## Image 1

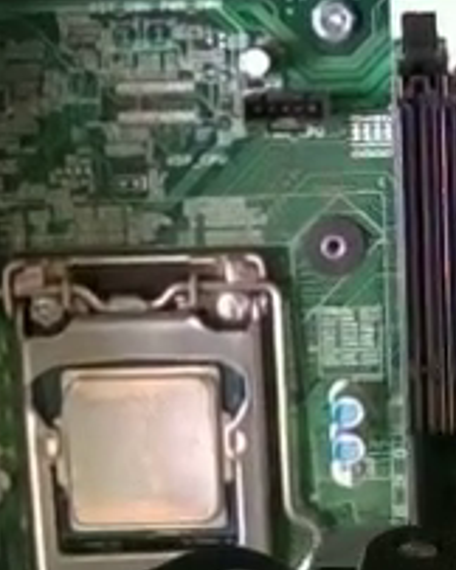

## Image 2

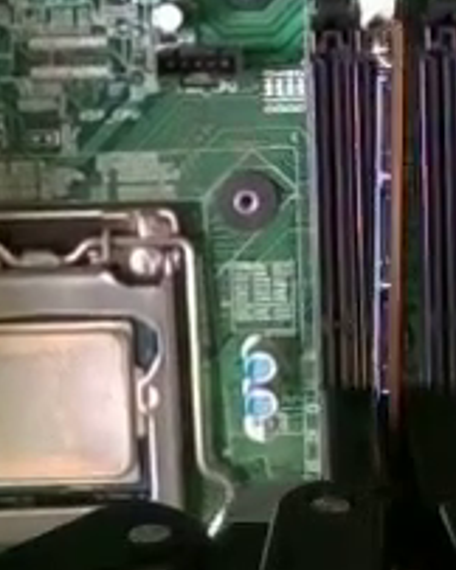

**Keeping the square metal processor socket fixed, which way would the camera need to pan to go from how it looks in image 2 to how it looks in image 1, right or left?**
left

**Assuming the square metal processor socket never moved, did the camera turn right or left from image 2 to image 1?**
left

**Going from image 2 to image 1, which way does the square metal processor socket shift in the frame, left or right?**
right

